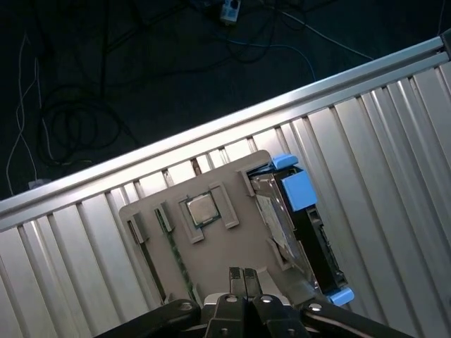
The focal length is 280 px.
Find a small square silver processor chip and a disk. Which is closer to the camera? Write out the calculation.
Small square silver processor chip: at (203, 208), depth ≈ 34.8 cm
Disk: at (313, 236), depth ≈ 21.2 cm
Depths: 21.2 < 34.8
Closer to the camera: disk
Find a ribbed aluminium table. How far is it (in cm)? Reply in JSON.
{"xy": [394, 141], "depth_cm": 37.6}
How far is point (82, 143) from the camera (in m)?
1.18
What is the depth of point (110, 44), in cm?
118.0
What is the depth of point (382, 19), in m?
1.24
